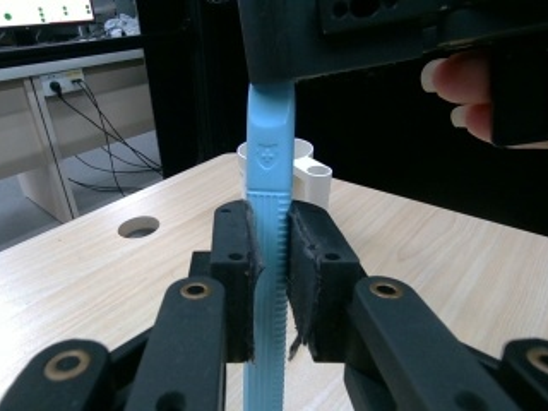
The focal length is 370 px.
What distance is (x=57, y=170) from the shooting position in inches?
54.90

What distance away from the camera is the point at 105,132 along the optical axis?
1474 mm

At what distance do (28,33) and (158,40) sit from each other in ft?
2.364

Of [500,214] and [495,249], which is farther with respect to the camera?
[500,214]

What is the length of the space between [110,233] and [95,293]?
10.2 cm

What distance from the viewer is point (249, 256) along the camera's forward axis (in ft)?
0.255

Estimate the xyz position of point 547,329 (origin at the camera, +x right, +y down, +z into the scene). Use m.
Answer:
(0.203, 0.093, 0.299)

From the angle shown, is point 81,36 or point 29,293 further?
point 81,36

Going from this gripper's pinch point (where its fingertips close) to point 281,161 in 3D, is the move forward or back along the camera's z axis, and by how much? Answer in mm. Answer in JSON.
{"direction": "back", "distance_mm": 17}

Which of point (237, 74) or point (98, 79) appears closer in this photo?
point (237, 74)

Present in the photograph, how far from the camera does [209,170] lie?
565mm

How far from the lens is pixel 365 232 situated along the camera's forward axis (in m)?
0.417

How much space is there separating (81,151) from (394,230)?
1.395 meters

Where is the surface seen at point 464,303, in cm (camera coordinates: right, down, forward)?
(15.6, 8.1, 32.1)

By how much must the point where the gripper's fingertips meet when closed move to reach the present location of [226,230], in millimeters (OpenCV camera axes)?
(-10, -1, -26)

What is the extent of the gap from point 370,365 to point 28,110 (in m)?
1.529

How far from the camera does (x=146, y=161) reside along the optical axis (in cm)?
175.8

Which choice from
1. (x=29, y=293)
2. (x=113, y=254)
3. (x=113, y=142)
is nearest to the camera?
(x=29, y=293)

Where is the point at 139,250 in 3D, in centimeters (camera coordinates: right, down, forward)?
(-14.1, 4.8, 37.8)

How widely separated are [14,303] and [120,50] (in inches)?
38.03

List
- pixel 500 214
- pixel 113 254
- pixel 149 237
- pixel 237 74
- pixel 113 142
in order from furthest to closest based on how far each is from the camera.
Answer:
pixel 113 142, pixel 237 74, pixel 500 214, pixel 149 237, pixel 113 254

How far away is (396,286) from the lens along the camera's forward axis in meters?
0.074

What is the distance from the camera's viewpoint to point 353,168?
957 millimetres

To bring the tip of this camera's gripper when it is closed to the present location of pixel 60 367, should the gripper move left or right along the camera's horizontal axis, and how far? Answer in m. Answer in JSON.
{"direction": "left", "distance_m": 0.032}

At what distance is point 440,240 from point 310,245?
1.182ft

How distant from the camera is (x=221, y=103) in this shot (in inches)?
49.69

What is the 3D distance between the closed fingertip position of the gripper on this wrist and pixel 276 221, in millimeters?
15
